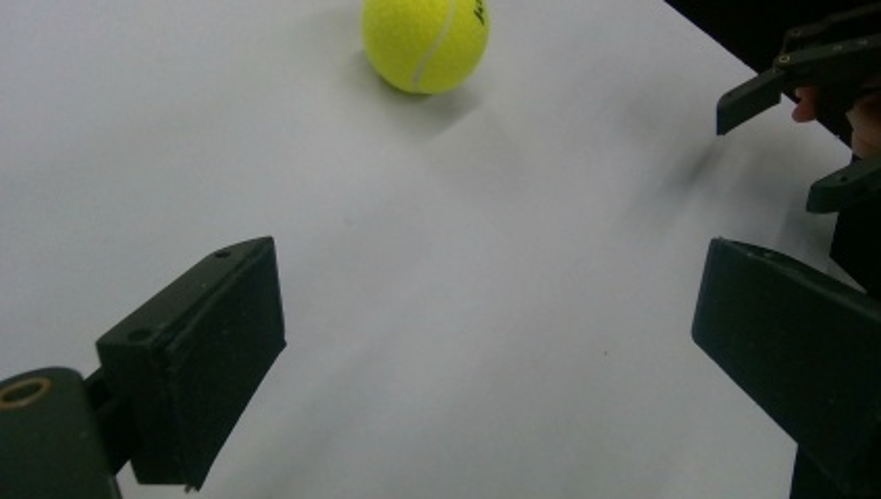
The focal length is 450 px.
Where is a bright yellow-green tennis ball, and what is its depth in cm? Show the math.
Location: (426, 36)
Edge pixels: (366, 46), (485, 46)
Apparent span = 485 - 366 = 119 px
Physical span ≈ 5.9 cm
Distance from the camera = focal length × physical span / apparent span = 450 × 5.9 / 119 = 22.3 cm
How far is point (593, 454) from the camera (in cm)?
19.8
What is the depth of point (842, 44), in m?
0.244
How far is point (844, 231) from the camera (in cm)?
34.1
